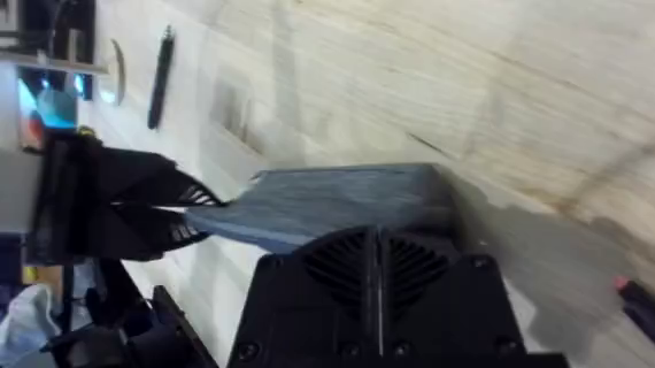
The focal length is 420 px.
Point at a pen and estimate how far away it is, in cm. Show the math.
Position in the image: (167, 44)
Edge pixels: (152, 128), (170, 26)
Span in pixels = √((170 − 152)² + (128 − 26)²) = 104 px
Actual span ≈ 14.0 cm
Depth = focal length × actual span ÷ span in pixels = 420 × 14.0 ÷ 104 = 56.5 cm
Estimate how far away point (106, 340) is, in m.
0.504
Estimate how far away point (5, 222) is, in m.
0.283
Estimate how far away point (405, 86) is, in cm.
28.6
